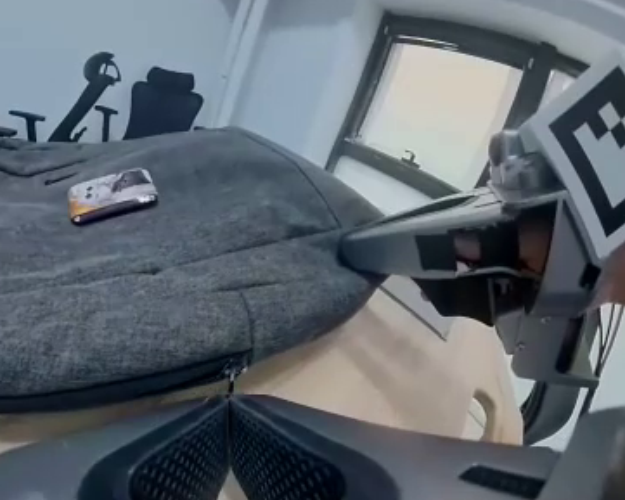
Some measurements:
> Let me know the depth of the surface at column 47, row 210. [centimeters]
13.1 centimeters.
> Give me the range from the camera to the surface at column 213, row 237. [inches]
6.2 inches.
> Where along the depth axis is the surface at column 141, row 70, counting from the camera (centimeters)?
135.0 centimeters.
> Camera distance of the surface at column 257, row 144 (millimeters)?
242 millimeters.
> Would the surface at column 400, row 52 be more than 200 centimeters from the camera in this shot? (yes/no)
No.
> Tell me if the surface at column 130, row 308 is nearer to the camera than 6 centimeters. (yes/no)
No.
